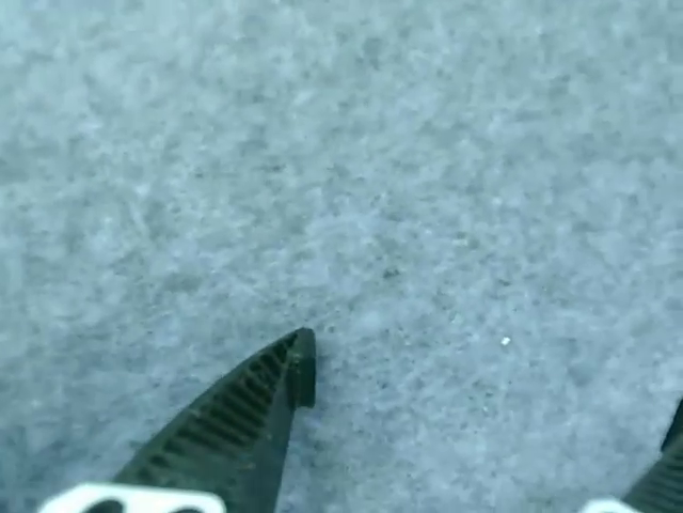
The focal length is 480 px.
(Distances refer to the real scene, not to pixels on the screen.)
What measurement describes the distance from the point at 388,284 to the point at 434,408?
0.033 meters

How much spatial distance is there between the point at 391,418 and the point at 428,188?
2.30 inches

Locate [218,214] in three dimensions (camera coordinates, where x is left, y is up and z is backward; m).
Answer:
(0.034, 0.011, -0.119)

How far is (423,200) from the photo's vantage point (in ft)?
0.395

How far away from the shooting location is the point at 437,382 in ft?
0.397

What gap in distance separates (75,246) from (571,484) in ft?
0.450

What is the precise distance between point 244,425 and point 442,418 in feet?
0.173

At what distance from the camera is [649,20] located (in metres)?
0.122

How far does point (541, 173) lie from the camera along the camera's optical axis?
12.1 centimetres

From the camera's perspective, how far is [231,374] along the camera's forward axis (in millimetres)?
103

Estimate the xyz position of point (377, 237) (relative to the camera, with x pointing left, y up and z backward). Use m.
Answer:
(-0.006, 0.005, -0.120)

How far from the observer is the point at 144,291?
0.119 metres

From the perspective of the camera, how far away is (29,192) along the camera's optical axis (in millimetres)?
118

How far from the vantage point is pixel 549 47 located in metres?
0.121

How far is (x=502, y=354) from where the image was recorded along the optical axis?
0.121 metres

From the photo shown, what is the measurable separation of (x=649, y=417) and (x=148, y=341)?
0.127 meters

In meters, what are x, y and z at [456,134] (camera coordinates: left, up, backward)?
(-0.026, 0.031, -0.121)

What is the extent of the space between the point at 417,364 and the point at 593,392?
0.045 meters
